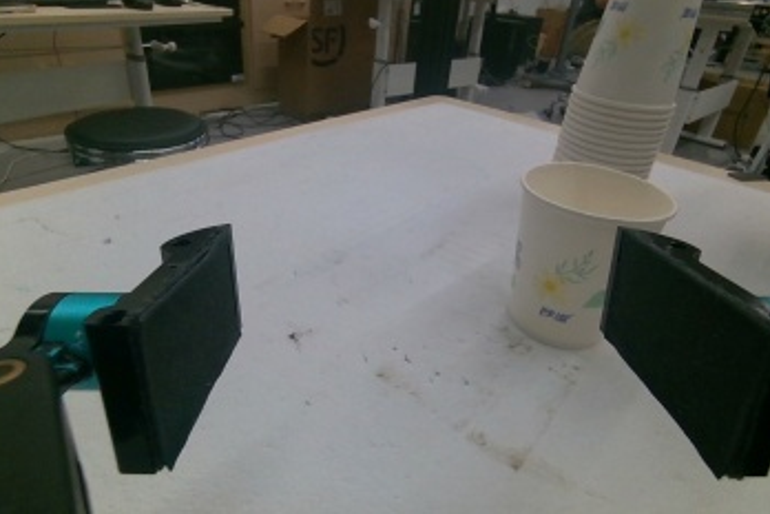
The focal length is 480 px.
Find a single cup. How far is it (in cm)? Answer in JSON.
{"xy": [574, 253], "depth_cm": 22.6}
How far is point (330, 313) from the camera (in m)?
0.27
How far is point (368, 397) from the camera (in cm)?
21.7
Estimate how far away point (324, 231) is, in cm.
34.4
